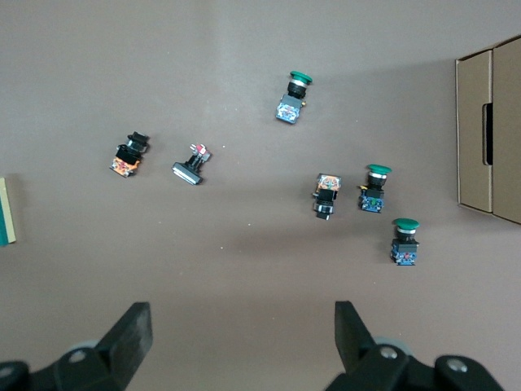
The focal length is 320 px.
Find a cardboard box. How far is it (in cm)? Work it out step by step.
Location: (487, 73)
Edges: (488, 47), (488, 212)
Apparent size = 212 − 47 = 165 px
True size ≈ 23.6 cm
Depth = focal length × true size / apparent size = 320 × 23.6 / 165 = 45.8 cm
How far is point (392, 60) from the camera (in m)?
0.51
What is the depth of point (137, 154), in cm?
53.5
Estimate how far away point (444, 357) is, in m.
0.10
